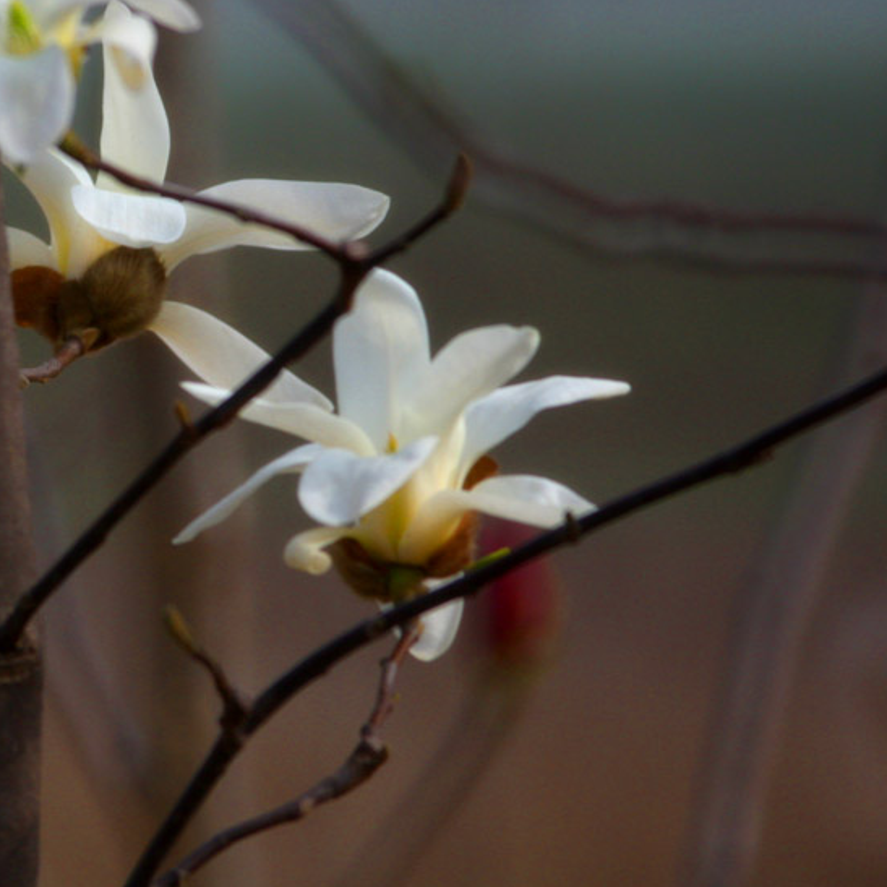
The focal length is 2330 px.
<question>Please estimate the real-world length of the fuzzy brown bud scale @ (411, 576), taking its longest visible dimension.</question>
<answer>about 3.1 centimeters</answer>
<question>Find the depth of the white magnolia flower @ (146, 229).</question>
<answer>about 37.8 centimeters</answer>
